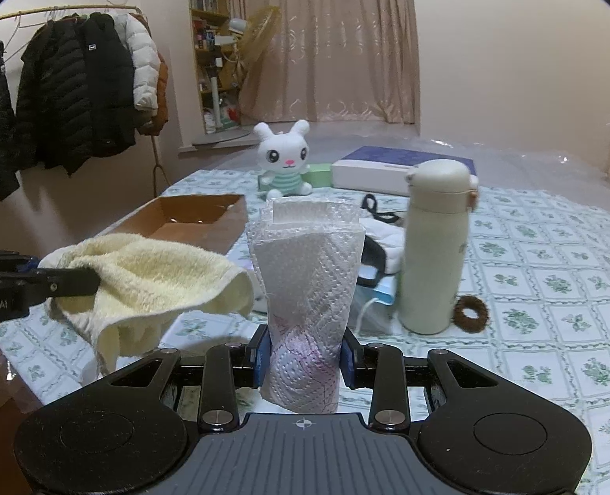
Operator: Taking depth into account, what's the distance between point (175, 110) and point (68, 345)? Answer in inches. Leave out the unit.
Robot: 68.8
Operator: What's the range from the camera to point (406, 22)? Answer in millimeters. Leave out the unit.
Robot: 1487
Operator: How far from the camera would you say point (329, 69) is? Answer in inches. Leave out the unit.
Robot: 74.9
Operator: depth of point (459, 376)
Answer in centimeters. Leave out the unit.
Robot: 7.2
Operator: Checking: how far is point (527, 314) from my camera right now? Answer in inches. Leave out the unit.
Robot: 11.5
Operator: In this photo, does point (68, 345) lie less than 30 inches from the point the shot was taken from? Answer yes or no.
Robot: yes
